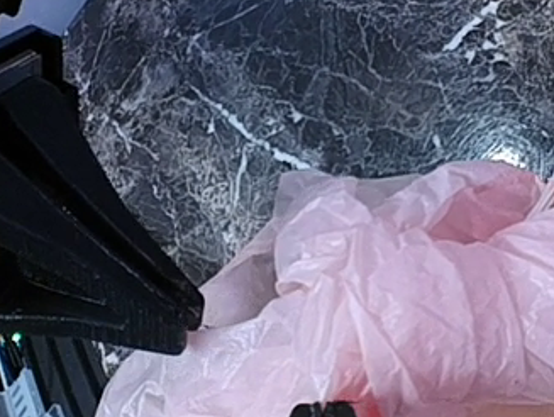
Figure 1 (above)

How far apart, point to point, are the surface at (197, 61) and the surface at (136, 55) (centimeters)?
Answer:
Roughly 8.9 cm
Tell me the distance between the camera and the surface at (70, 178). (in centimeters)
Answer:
Roughly 14.3 cm
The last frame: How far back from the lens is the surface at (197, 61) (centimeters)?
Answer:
Roughly 41.6 cm
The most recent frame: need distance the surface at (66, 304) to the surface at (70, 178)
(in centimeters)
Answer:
Roughly 3.6 cm
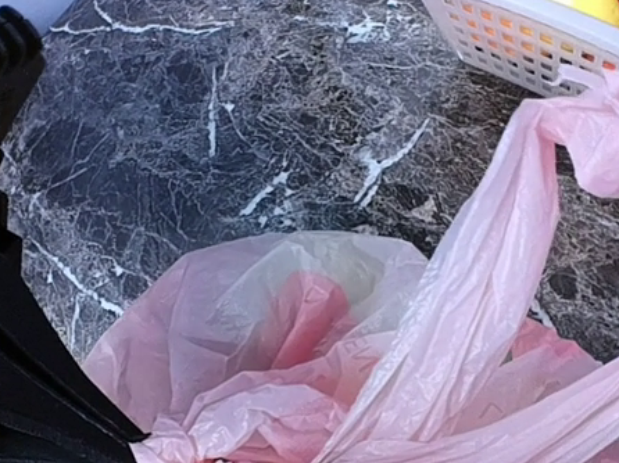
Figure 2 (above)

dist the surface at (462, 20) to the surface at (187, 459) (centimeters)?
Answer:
Roughly 23.2 cm
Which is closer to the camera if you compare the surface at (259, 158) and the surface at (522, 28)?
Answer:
The surface at (522, 28)
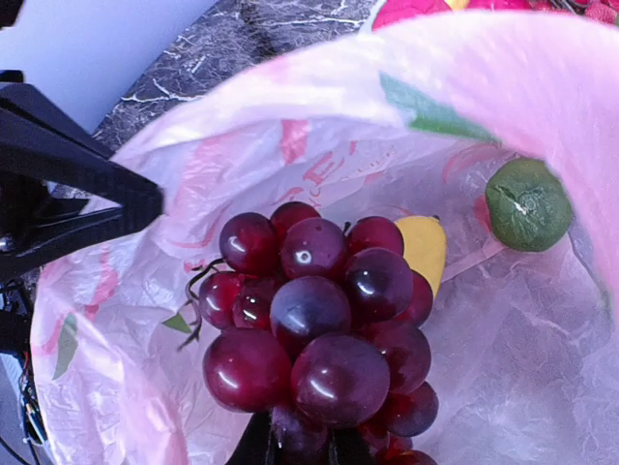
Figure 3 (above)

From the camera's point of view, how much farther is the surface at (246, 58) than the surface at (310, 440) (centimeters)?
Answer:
Roughly 36.7 cm
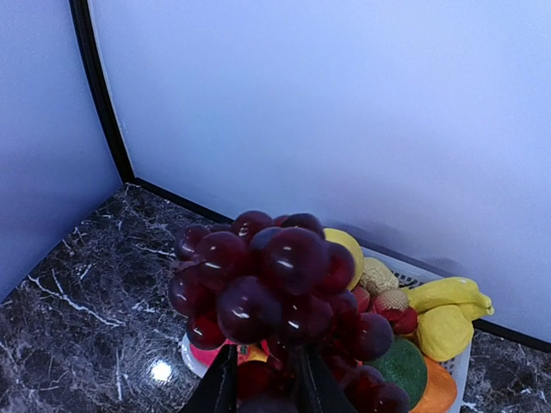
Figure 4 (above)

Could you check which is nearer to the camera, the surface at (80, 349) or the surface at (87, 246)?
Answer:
The surface at (80, 349)
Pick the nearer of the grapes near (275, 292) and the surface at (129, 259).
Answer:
The grapes near (275, 292)
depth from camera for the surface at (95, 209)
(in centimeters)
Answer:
Roughly 63.2 cm
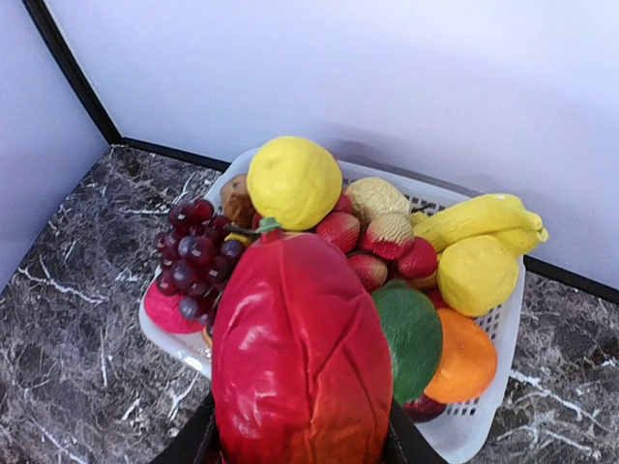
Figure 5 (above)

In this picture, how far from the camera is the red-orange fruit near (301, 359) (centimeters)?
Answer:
Roughly 6.4 cm
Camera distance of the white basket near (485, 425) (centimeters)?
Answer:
Roughly 20.8 cm
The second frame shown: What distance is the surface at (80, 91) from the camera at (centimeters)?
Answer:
Roughly 40.6 cm
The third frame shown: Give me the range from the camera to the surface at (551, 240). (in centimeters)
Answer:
Roughly 20.4 cm
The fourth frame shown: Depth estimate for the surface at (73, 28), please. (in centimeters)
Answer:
Roughly 45.2 cm
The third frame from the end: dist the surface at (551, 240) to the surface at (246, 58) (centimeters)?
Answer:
Roughly 43.9 cm
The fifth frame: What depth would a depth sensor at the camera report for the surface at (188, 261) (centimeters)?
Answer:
Roughly 22.2 cm
